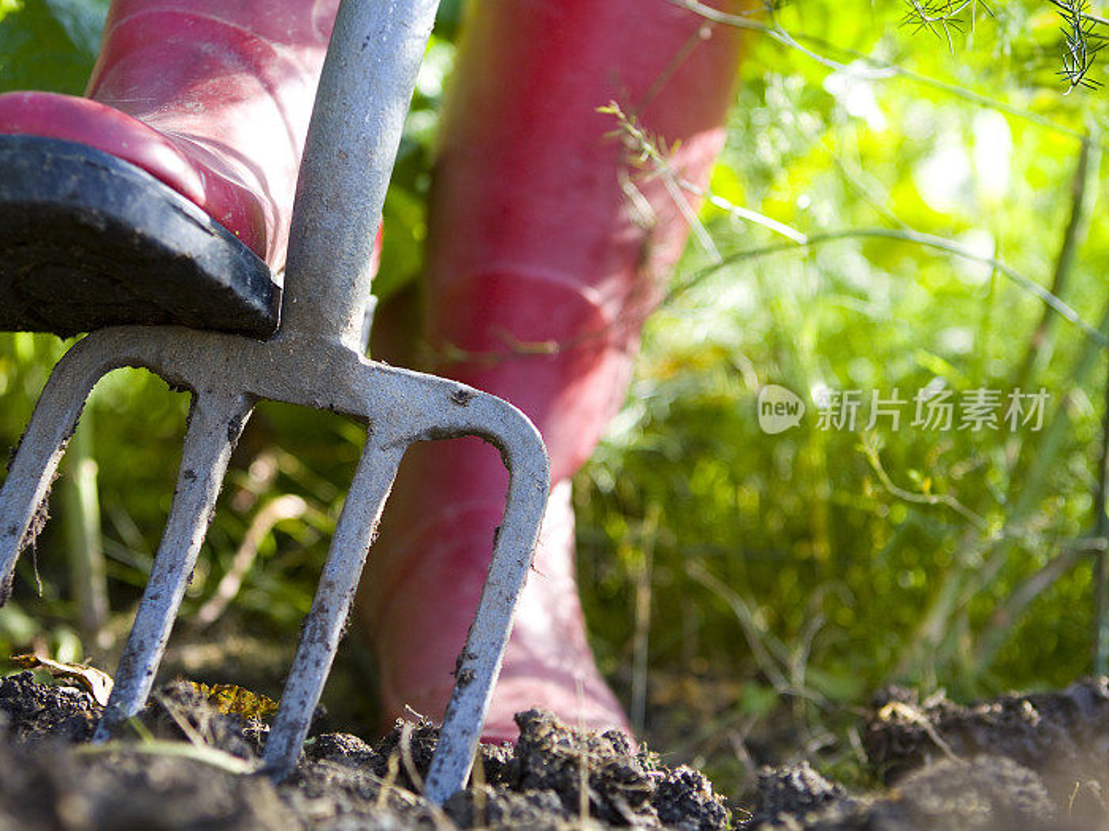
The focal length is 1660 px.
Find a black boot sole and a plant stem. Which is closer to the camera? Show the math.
Black boot sole: pixel (70, 246), depth ≈ 57.2 cm
Plant stem: pixel (1063, 258), depth ≈ 88.6 cm
Depths: 57.2 < 88.6
Closer to the camera: black boot sole
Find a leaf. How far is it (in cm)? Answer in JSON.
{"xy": [72, 673], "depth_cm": 64.8}
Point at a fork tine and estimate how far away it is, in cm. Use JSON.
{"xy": [495, 599], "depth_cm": 60.5}
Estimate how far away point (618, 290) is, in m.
0.830
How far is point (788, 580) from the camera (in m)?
0.984
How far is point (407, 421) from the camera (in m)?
0.628
